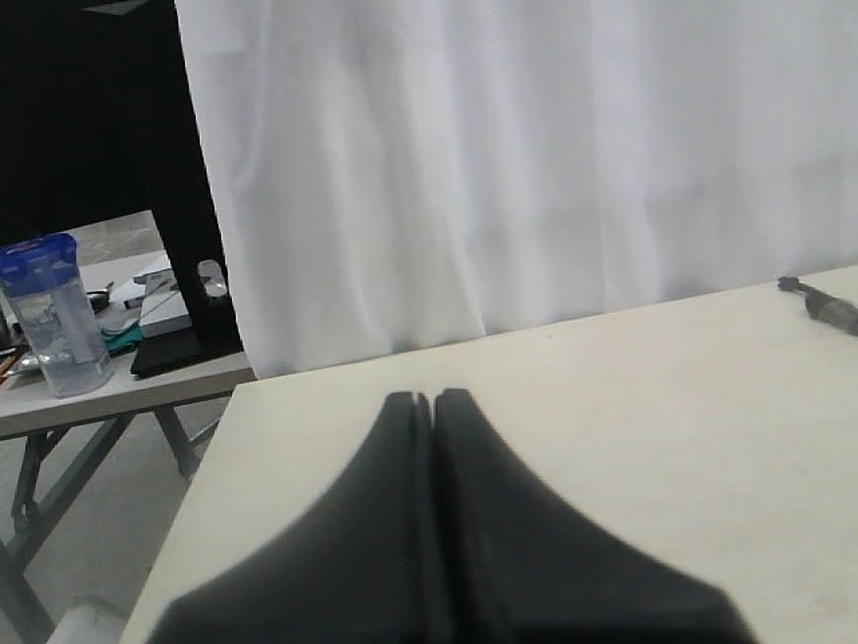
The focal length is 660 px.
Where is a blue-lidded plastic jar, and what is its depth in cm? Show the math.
Location: (40, 275)
Edges: (31, 241), (76, 394)
Span in the image = √((76 − 31)² + (394 − 241)²) = 159 px
Actual span ≈ 18.2 cm
Distance = focal length × actual span ÷ span in the image = 660 × 18.2 ÷ 159 = 75.5 cm
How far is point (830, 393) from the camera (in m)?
0.52
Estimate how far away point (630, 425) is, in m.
0.53
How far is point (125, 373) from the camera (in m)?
0.79
